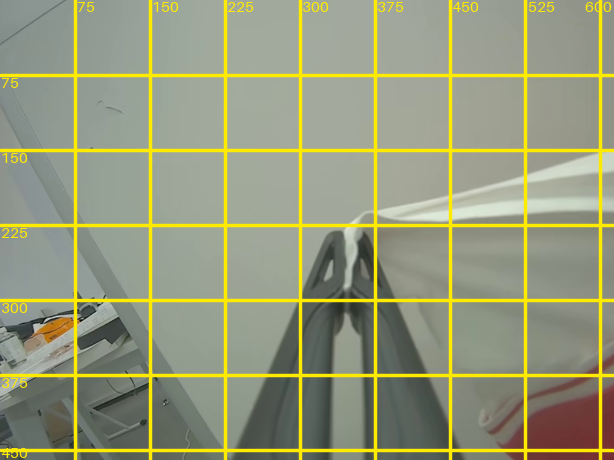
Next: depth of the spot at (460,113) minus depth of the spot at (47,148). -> approx. -86 millimeters
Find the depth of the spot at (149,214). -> approx. 338 millimeters
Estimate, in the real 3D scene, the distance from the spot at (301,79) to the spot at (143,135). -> approx. 163 millimeters
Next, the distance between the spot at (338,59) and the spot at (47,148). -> approx. 356 millimeters
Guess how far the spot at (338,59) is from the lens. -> approx. 286 millimeters
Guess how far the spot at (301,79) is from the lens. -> approx. 288 millimeters
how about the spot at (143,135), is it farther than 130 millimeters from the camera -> yes
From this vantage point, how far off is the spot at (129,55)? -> approx. 311 millimeters
